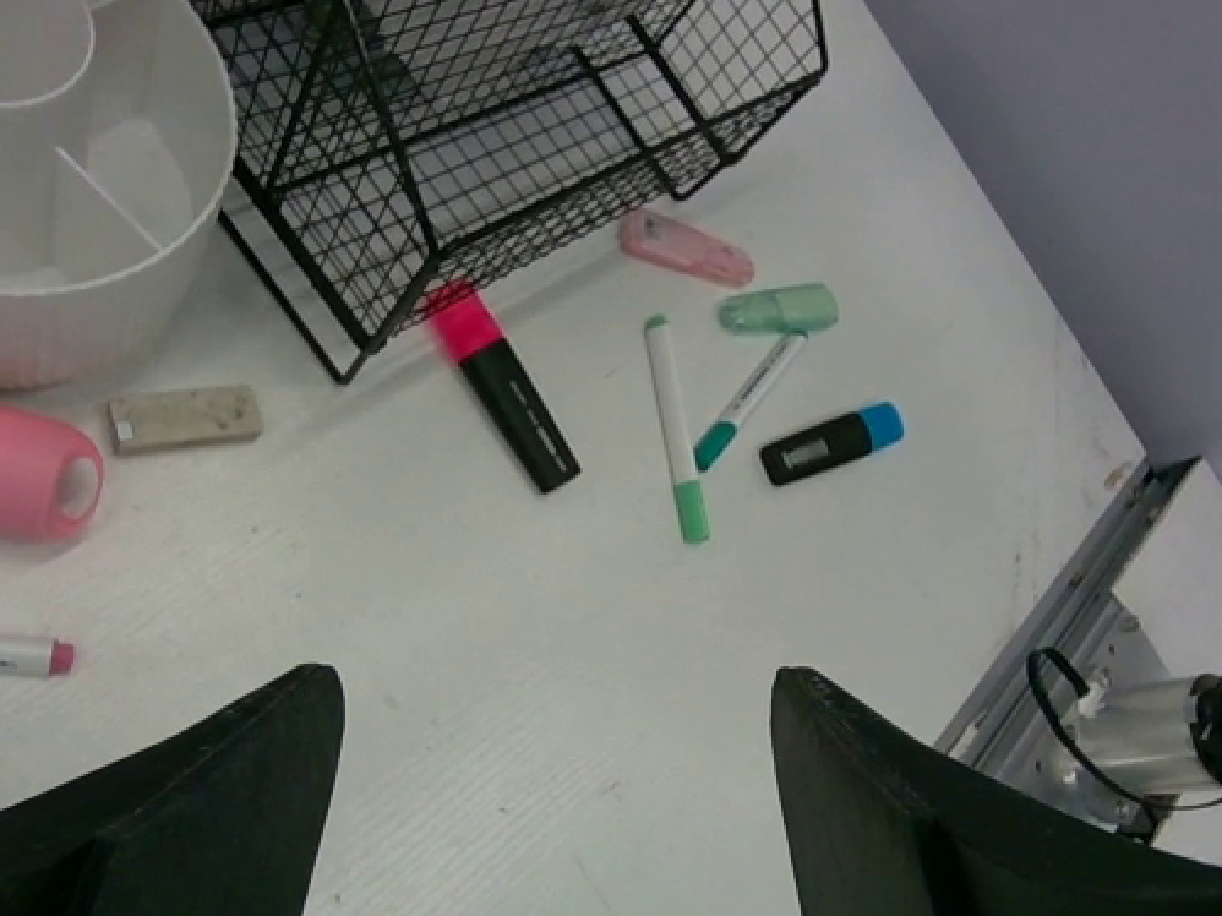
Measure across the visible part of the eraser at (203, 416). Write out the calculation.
Actual size ≈ 5.5 cm
Opposite edges: (110, 427), (259, 410)
Apparent size = √((259 - 110)² + (427 - 410)²) = 150 px
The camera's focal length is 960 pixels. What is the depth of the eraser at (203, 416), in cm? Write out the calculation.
Depth = focal length · actual size / apparent size = 960 · 5.5 / 150 = 35.2 cm
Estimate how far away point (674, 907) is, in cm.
43.3
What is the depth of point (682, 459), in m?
0.490
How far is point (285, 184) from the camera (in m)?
0.391
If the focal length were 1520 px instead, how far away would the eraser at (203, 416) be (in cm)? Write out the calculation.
Depth = focal length · actual size / apparent size = 1520 · 5.5 / 150 = 55.7 cm
